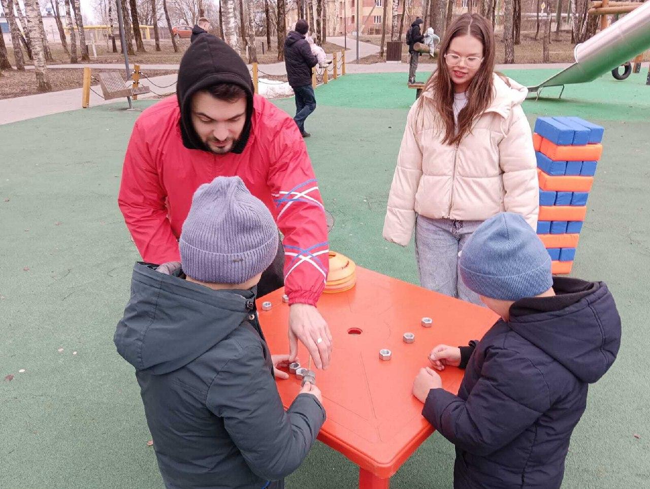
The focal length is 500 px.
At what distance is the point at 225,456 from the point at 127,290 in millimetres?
2750

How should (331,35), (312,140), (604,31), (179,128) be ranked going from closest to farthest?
(179,128)
(312,140)
(604,31)
(331,35)

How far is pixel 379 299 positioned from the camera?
7.15ft

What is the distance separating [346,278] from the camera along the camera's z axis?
2.22 m

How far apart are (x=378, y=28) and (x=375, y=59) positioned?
3694 cm

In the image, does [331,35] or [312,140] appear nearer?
[312,140]

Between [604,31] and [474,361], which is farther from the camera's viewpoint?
[604,31]

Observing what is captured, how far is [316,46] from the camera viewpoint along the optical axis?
31.5 feet

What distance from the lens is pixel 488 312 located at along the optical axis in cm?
203

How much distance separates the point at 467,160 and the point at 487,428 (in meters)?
1.44

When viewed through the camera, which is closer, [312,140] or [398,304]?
[398,304]

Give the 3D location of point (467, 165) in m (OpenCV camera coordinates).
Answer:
(0.70, -0.39, 2.47)

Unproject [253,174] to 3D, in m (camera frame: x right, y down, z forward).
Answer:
(-0.28, -0.27, 1.99)

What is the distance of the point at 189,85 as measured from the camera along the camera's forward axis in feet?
5.42

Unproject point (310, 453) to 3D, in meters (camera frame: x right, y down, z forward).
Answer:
(-0.07, 0.99, 2.38)

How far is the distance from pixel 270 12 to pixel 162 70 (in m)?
37.3

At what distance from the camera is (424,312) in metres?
2.06

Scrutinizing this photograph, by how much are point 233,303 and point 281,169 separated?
34.4 inches

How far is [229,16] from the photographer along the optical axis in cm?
1321

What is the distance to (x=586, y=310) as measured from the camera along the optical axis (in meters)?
1.28

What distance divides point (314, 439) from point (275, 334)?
62 centimetres

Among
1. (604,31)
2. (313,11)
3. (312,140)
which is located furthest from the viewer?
(313,11)

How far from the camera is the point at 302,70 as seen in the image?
26.9ft
